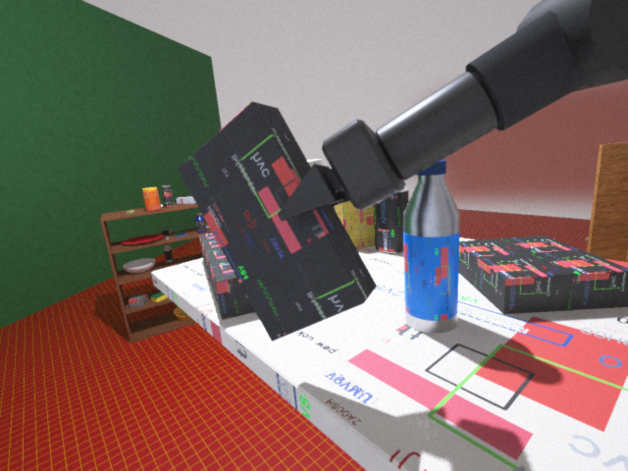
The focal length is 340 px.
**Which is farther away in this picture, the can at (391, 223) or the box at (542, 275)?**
the can

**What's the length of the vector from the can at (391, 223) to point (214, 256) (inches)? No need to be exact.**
13 inches

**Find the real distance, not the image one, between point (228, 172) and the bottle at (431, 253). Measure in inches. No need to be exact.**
8 inches

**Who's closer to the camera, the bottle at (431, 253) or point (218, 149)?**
point (218, 149)

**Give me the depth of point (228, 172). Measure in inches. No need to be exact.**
11 inches

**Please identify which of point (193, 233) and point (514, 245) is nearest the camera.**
point (514, 245)

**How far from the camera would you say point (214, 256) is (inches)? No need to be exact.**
21 inches

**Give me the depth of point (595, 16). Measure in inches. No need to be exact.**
7 inches

